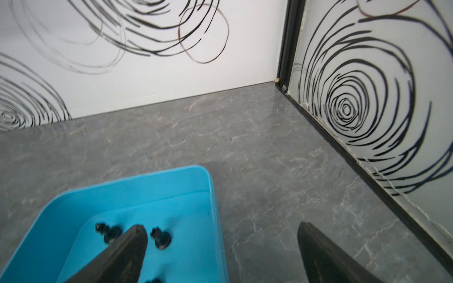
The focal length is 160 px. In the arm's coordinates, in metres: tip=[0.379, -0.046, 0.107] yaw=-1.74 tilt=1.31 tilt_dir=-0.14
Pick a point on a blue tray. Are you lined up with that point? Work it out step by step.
Blue tray: pixel (169, 199)
Where the gripper would land if lowered straight down: (225, 255)
Offset right in the picture: about -0.080 m
Offset up in the picture: about 0.078 m
Picture right, in the arm's axes = (cos(yaw), sin(yaw)) = (cos(-1.74), sin(-1.74)) = (-0.168, -0.986)
Picture up, in the arm's axes = (-sin(yaw), cos(yaw)) = (0.986, -0.168)
Move = offset right * picture right + offset up * picture up = -0.080 * (-0.168, -0.986) + 0.078 * (0.986, -0.168) = (0.090, 0.066) m
New position = tip + move = (0.379, -0.046) + (0.090, 0.066) = (0.469, 0.020) m
Length of the move = sqrt(0.090^2 + 0.066^2) = 0.112 m
Lined up (within 0.02 m)? 0.112 >= 0.02, so no
